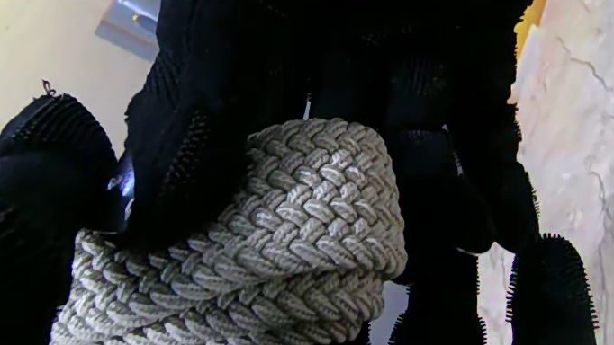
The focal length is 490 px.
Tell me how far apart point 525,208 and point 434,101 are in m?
0.047

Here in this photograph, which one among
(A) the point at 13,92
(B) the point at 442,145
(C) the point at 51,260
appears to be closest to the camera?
(C) the point at 51,260

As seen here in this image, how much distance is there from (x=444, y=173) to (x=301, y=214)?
6.7 centimetres

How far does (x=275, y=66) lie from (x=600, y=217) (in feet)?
0.970

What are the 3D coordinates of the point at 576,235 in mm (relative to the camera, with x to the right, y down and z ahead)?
(179, 42, 328)

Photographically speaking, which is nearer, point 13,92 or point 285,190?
point 285,190

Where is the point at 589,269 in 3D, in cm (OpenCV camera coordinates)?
(17.0, 5.8, 29.7)

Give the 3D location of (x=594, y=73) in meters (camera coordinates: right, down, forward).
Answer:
(0.233, -0.080, 0.398)

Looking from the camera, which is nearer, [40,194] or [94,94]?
[40,194]

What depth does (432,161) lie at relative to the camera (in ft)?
0.471

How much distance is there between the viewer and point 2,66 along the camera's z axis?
42.4cm

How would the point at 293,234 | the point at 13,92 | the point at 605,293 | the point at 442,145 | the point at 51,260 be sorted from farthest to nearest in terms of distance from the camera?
the point at 13,92 > the point at 605,293 > the point at 442,145 > the point at 293,234 > the point at 51,260

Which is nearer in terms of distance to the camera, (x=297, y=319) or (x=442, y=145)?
(x=297, y=319)

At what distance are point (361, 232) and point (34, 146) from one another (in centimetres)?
5.7

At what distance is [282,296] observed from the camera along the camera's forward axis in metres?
0.088

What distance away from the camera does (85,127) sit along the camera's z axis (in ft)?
0.283

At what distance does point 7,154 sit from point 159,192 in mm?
25

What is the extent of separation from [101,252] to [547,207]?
36.7 cm

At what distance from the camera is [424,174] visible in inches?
5.58

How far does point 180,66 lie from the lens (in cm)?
8.3

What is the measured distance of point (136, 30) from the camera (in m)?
0.463

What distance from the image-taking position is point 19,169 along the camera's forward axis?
0.073 metres

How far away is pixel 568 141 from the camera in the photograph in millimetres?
395
